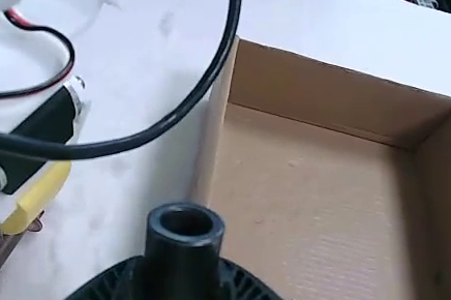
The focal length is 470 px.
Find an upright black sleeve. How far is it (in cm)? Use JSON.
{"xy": [184, 244], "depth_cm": 11.1}
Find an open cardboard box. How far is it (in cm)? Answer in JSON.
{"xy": [341, 105], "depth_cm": 28.0}
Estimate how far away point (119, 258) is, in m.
0.23
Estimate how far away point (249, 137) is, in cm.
28.1
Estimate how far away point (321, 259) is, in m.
0.25
